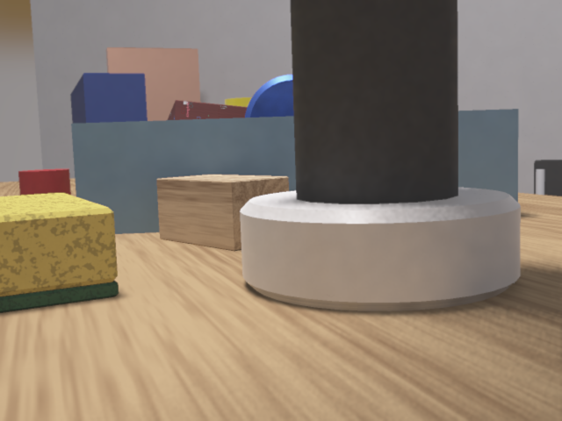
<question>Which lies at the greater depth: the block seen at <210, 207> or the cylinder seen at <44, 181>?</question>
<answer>cylinder</answer>
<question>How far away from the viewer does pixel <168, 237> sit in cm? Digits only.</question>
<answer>40.3</answer>
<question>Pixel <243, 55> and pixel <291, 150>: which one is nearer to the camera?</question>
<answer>pixel <291, 150></answer>
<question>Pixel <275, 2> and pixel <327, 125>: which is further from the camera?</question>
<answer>pixel <275, 2></answer>
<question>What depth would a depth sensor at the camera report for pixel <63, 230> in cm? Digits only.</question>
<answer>24.6</answer>
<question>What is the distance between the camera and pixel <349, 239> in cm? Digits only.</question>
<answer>22.0</answer>
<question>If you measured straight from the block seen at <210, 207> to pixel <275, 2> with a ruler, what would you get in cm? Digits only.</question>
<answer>380.5</answer>
